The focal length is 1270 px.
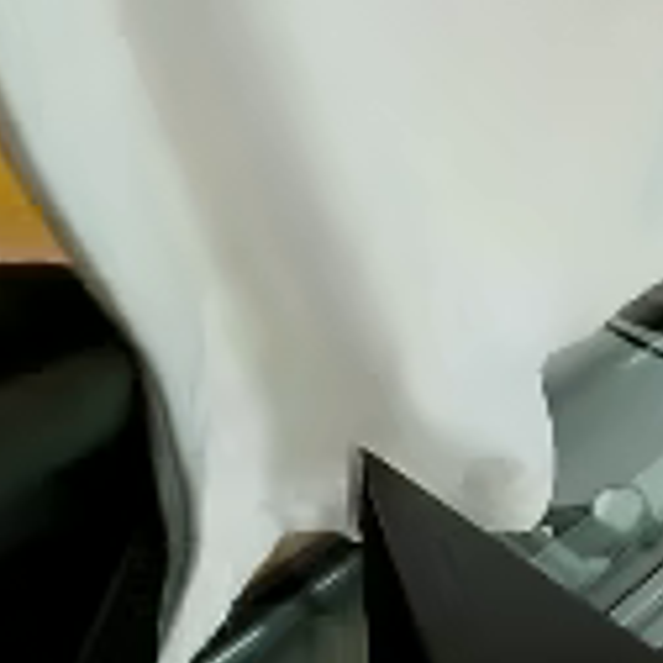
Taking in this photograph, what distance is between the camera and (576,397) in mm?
366

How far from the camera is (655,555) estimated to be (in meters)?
0.460

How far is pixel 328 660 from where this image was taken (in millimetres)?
317

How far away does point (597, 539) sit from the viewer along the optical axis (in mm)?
403

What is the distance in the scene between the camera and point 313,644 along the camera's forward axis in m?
0.316

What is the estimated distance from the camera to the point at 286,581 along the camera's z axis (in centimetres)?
31.0

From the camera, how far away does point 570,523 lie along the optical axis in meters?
0.378
